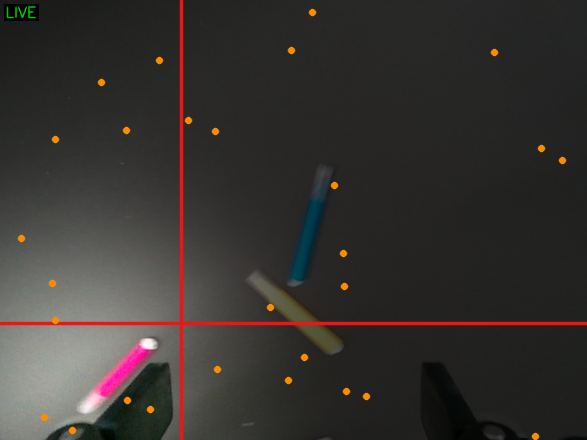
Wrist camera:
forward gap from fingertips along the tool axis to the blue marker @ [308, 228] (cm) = 29.0
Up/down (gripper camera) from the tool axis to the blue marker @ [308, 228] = up
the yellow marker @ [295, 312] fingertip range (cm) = 31.2
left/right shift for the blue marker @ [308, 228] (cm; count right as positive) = +0.6
